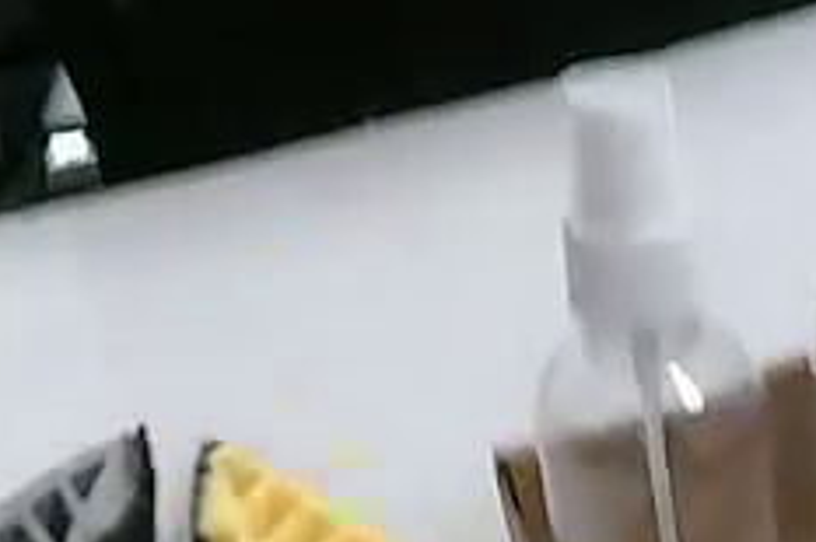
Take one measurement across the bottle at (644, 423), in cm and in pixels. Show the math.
Real size ≈ 4.0 cm
Endpoints: (537, 428), (764, 418)
Apparent size = √((764 - 537)² + (428 - 418)²) = 227 px
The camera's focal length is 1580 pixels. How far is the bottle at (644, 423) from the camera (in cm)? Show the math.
Distance from the camera = focal length × real size / apparent size = 1580 × 4.0 / 227 = 27.8 cm
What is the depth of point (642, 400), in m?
0.272
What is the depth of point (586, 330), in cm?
27.5
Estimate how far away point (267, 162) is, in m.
0.543
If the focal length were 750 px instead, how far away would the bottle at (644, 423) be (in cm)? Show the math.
Distance from the camera = focal length × real size / apparent size = 750 × 4.0 / 227 = 13.2 cm
